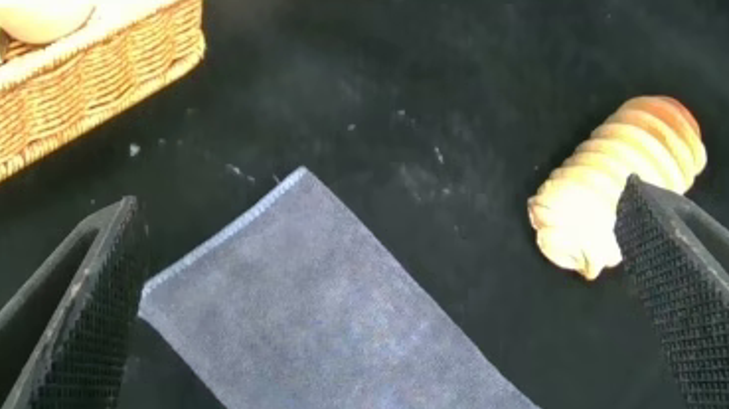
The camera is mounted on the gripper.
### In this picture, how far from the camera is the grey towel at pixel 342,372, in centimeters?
29.5 centimeters

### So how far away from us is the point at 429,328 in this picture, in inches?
12.6 inches

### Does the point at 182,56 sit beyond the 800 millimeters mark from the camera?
no

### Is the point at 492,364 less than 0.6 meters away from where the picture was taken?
yes

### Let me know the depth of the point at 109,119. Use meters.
0.340 meters

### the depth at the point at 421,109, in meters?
0.402 meters

